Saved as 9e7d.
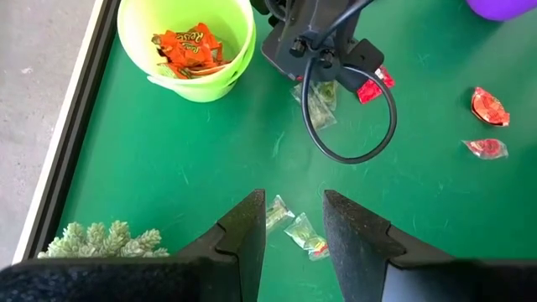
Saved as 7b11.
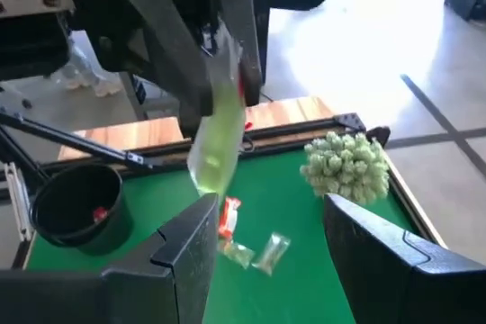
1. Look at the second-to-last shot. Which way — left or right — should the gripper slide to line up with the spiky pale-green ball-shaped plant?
left
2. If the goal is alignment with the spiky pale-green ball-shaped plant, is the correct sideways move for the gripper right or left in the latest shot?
right
